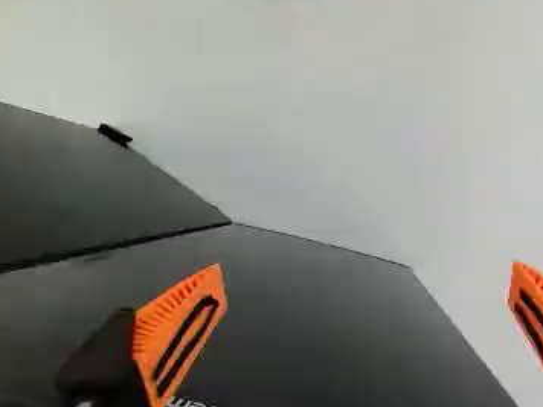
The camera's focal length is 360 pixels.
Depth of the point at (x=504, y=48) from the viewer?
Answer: 82.5 cm
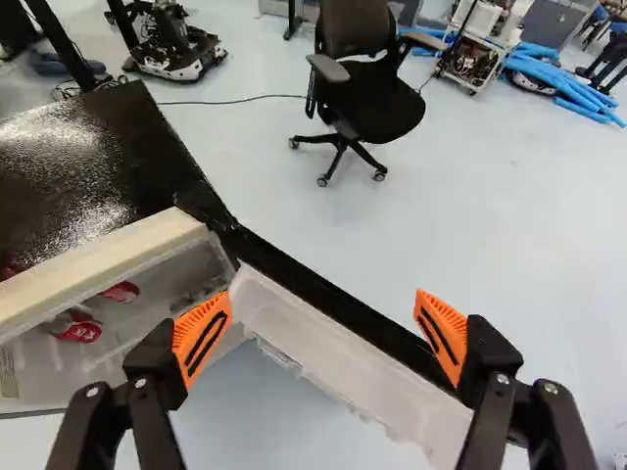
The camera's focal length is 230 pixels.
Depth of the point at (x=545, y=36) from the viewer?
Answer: 253.4 cm
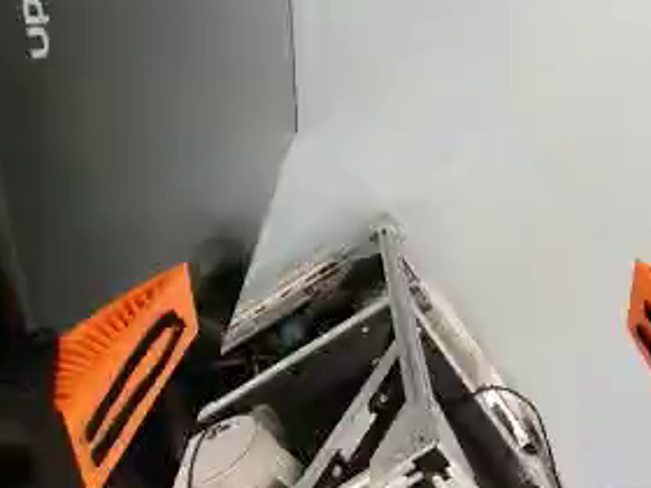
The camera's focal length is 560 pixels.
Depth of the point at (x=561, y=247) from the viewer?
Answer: 97.9 cm
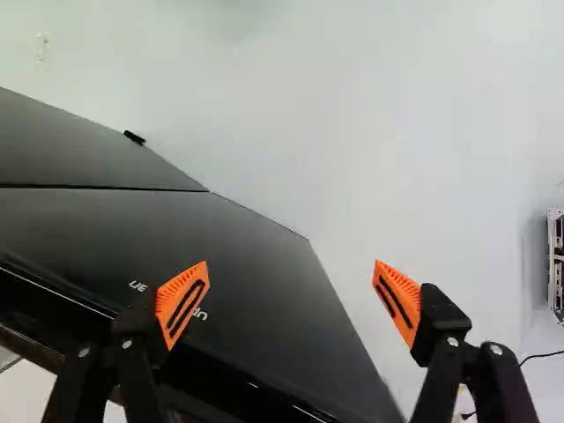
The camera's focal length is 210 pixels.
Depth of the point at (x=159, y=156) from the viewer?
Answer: 87.2 cm
